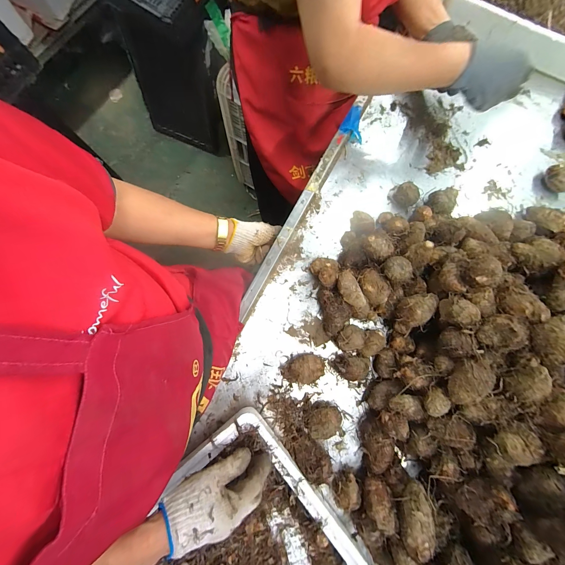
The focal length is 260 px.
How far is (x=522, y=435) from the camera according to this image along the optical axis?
0.309 meters

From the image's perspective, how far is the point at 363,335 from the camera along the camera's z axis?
1.443 ft

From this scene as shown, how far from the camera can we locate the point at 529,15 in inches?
20.79

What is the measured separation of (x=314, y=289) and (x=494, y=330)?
27.2cm

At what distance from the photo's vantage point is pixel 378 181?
53.1 cm

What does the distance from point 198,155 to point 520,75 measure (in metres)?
1.359

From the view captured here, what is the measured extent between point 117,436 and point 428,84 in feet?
1.984

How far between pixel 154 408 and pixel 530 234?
0.624 m

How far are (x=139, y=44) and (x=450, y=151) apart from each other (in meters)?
1.280

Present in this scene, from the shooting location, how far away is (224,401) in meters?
0.454

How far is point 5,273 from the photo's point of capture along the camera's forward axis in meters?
0.137

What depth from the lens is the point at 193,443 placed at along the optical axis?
17.13 inches

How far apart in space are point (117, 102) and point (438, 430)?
6.697 ft

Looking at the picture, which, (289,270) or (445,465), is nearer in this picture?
(445,465)

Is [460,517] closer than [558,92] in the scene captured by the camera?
Yes

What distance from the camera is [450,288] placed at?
1.320 ft

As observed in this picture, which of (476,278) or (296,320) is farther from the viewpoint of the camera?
(296,320)

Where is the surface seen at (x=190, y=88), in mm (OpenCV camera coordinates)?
(-427, -899, 1202)

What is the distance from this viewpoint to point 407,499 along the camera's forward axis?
0.361 meters

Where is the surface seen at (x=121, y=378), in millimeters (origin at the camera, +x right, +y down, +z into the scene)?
(-124, 74, 200)

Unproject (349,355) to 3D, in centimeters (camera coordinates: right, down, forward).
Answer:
(11.5, 12.6, 44.9)

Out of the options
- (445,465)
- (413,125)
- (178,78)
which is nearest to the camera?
(445,465)

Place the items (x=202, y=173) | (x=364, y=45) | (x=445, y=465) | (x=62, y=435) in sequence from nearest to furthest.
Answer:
(x=62, y=435) → (x=445, y=465) → (x=364, y=45) → (x=202, y=173)
